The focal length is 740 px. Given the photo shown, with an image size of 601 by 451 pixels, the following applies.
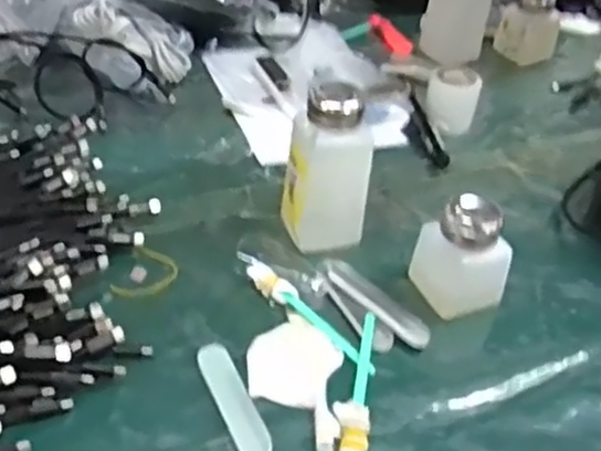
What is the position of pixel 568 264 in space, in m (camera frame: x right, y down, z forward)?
(0.211, 0.031, 0.588)

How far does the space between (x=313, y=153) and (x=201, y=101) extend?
0.891 feet

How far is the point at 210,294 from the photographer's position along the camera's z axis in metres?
0.54

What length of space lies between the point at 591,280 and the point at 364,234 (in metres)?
0.18

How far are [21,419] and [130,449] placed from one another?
0.07 meters

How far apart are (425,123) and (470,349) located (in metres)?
0.28

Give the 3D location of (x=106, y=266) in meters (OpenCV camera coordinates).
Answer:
(-0.141, 0.030, 0.534)

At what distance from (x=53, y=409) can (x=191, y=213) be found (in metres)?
0.21

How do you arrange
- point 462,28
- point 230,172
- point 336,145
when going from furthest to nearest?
point 462,28
point 230,172
point 336,145

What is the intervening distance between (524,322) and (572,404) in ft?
0.23

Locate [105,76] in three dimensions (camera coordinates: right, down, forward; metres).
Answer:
(-0.201, -0.153, 0.755)

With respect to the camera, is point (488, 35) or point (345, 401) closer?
point (345, 401)

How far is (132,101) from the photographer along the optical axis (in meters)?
0.75

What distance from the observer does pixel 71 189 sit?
580mm

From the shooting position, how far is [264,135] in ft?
2.33

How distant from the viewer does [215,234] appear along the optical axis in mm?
586

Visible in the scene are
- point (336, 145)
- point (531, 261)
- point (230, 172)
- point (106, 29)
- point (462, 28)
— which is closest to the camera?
point (336, 145)

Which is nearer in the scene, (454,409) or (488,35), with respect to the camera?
(454,409)

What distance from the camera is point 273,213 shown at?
0.61m

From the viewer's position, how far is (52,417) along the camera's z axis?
0.44 m

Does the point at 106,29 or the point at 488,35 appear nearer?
the point at 106,29

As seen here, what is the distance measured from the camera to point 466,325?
0.53 metres

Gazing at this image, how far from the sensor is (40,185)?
574 mm
